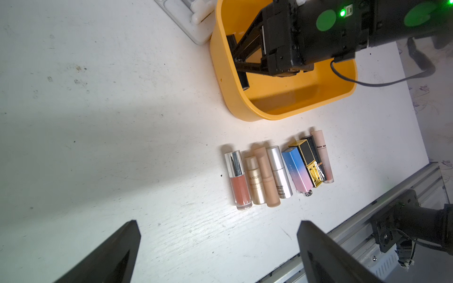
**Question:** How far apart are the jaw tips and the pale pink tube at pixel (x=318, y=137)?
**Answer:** approximately 26.8 centimeters

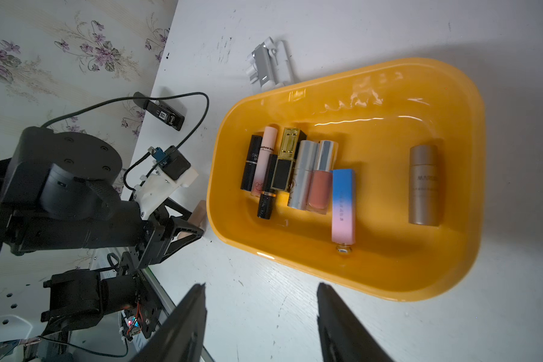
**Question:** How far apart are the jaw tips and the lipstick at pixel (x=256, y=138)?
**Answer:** approximately 21.7 centimeters

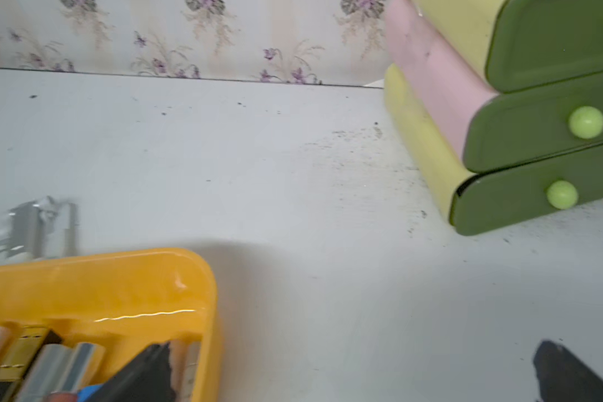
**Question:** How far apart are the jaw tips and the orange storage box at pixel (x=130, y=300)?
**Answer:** approximately 29.0 centimeters

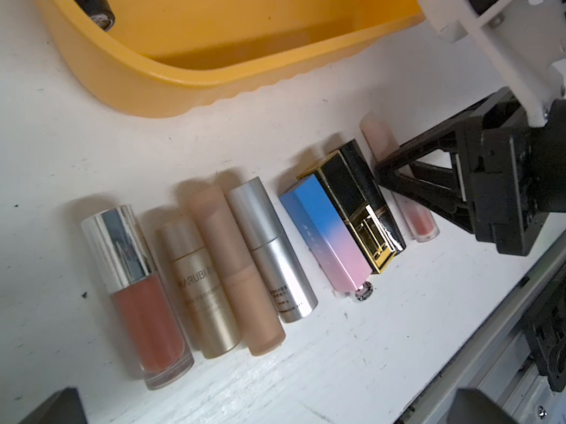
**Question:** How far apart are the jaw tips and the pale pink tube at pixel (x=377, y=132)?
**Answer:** approximately 21.9 centimeters

